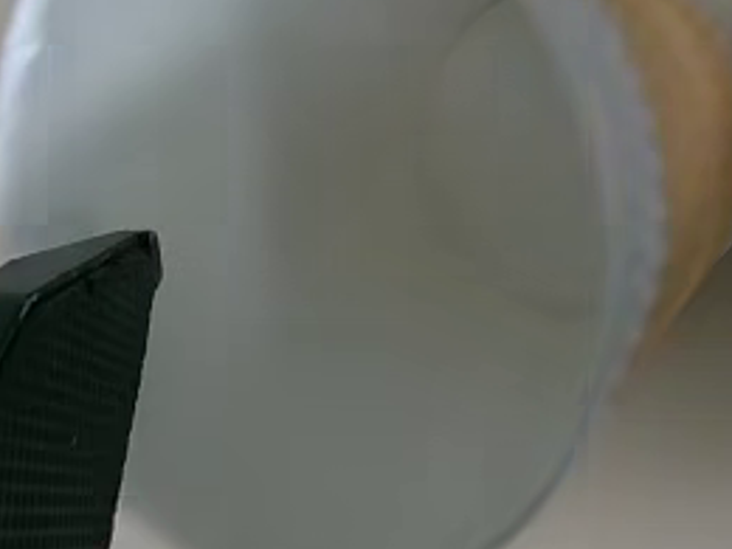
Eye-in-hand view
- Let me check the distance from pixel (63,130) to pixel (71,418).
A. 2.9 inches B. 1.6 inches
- B. 1.6 inches
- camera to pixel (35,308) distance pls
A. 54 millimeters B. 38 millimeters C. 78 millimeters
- C. 78 millimeters
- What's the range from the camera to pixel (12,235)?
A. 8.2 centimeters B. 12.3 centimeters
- B. 12.3 centimeters
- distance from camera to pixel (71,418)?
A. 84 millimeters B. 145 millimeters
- A. 84 millimeters
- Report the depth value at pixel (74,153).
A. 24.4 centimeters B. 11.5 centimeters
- B. 11.5 centimeters
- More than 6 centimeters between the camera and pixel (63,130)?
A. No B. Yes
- B. Yes
